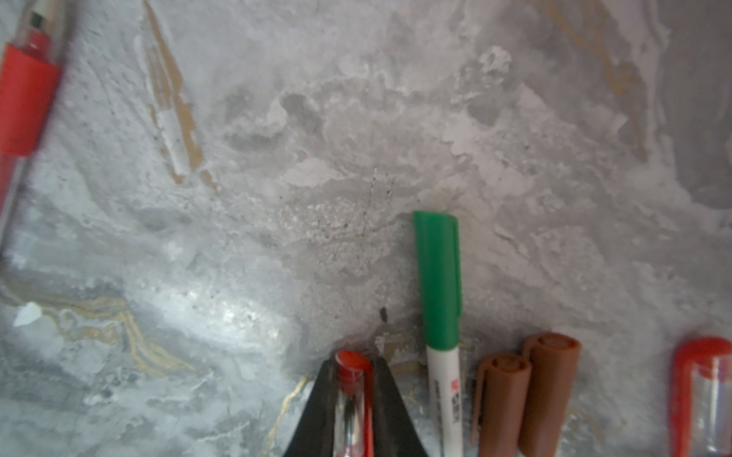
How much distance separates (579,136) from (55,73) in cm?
16.2

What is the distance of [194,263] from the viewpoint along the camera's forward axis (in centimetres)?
8.9

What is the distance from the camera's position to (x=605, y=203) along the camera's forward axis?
0.089 metres

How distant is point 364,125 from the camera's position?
82 mm

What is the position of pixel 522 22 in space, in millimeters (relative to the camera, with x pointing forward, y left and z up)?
(79, -46, 57)

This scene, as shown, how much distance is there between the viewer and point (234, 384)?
98 mm

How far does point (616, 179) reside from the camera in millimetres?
88

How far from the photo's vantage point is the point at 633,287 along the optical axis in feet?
0.310

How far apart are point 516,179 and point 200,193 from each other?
103mm

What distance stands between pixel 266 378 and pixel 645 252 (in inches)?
5.40

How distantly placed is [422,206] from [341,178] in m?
0.028

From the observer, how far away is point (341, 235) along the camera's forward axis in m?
0.089

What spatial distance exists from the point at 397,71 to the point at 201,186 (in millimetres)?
72

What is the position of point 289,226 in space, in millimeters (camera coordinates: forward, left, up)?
(87, 26, 1)

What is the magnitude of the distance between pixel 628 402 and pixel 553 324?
0.041 metres

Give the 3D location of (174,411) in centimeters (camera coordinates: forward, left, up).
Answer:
(10.0, 7.4, -6.7)

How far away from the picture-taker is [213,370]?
0.317 feet

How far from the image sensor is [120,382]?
0.097 metres
